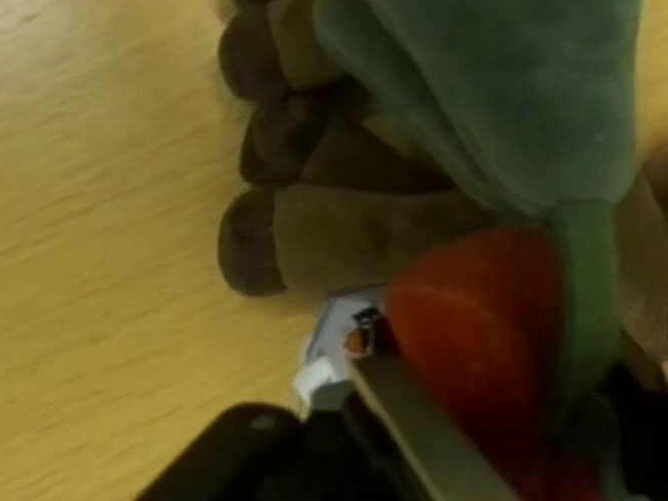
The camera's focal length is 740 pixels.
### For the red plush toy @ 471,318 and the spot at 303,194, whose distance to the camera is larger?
The spot at 303,194

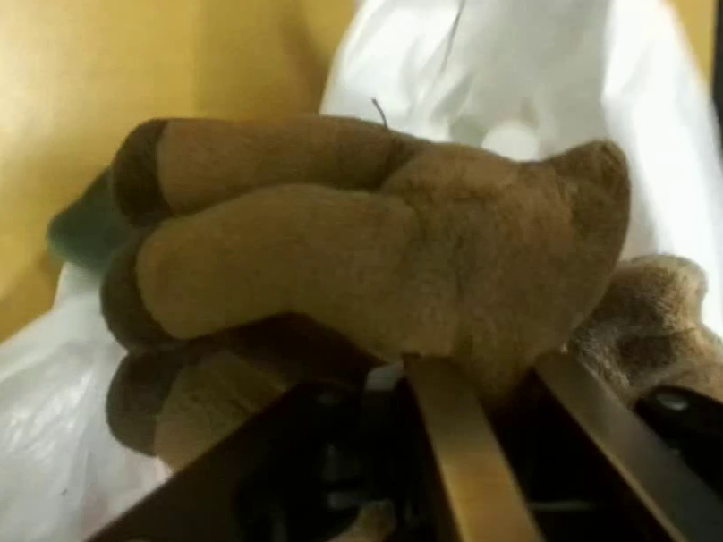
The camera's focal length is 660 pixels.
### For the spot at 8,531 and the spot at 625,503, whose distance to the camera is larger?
The spot at 8,531

